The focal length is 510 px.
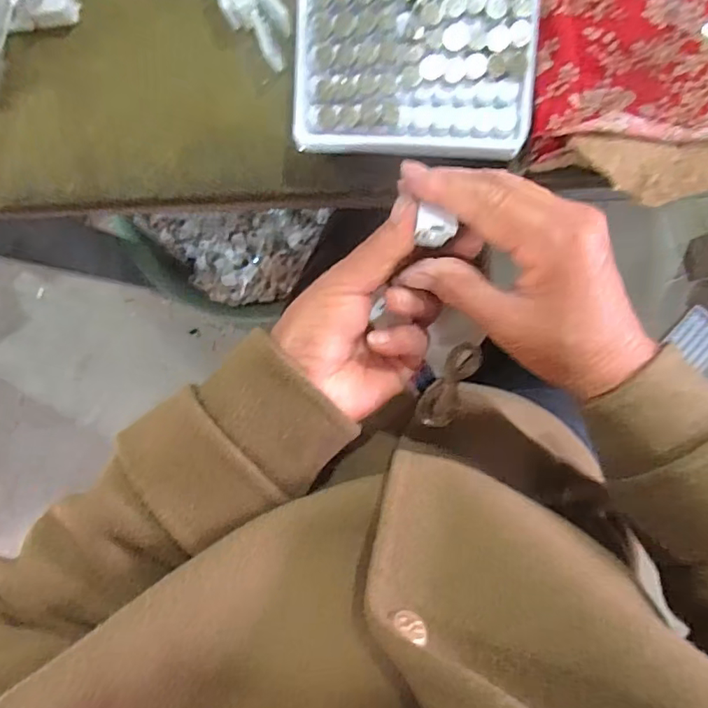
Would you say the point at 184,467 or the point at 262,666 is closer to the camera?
the point at 262,666

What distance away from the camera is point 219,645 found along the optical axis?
0.187 meters

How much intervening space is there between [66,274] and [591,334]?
1.089m

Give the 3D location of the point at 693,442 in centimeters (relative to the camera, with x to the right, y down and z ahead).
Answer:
(16.2, 4.3, 23.5)

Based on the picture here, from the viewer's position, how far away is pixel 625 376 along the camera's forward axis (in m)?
0.242

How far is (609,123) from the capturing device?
0.284m

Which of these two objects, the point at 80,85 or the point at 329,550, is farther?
the point at 80,85

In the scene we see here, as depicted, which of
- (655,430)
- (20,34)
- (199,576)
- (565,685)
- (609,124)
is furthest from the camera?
(20,34)

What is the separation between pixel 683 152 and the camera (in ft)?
0.936

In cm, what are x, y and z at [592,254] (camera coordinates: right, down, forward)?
(10.4, -4.2, 22.5)

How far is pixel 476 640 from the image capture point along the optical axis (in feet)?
0.585

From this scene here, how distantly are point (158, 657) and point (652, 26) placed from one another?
385 millimetres

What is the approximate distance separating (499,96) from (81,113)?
0.251 m

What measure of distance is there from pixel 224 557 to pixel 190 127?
252 millimetres

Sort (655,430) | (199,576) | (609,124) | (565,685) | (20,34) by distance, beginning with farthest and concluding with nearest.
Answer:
(20,34) → (609,124) → (655,430) → (199,576) → (565,685)

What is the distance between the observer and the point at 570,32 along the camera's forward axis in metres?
0.293

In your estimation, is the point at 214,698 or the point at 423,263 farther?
the point at 423,263

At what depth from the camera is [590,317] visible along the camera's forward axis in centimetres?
23.6

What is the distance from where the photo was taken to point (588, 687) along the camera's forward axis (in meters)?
0.155

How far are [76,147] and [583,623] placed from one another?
375 mm

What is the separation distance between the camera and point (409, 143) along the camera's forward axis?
1.004 feet

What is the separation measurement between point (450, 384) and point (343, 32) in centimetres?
20.2

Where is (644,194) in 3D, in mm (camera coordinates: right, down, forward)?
(165, -89, 294)
